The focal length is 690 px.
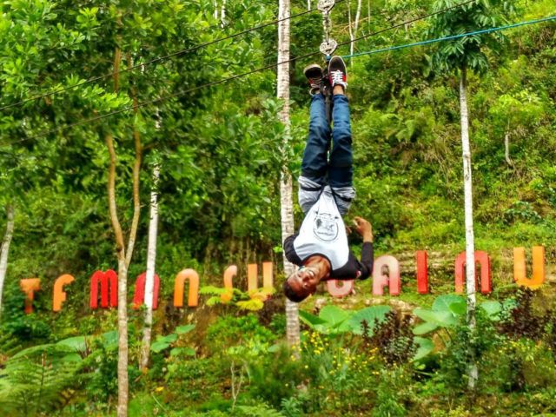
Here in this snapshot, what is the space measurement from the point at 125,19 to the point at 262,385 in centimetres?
535

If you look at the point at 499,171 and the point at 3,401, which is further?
the point at 499,171

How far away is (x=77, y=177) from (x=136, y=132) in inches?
39.8

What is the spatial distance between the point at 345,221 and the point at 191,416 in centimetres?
629

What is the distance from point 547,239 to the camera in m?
13.4

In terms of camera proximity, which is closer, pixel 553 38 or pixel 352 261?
pixel 352 261

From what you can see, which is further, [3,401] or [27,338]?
[27,338]

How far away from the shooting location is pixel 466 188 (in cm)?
1061

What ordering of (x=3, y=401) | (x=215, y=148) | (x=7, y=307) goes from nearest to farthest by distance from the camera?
(x=3, y=401), (x=215, y=148), (x=7, y=307)

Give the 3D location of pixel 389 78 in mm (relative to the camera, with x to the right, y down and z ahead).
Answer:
(2969, -3454, 18469)

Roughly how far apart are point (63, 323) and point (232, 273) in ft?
15.4

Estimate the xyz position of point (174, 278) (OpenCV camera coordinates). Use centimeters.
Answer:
(-238, 161, 1595)

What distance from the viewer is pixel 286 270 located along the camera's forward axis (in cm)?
1209

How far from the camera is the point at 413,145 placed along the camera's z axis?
665 inches

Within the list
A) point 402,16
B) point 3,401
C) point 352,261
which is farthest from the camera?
point 402,16

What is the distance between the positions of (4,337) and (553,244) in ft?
35.2

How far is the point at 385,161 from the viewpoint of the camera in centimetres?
1686

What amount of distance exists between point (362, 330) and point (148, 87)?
17.0ft

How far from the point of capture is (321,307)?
44.4 ft

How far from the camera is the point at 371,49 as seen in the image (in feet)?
64.6

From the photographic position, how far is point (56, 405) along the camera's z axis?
28.9 ft

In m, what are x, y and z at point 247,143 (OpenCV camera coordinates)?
(-0.42, -0.89, 9.51)

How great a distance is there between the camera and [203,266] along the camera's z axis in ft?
52.6
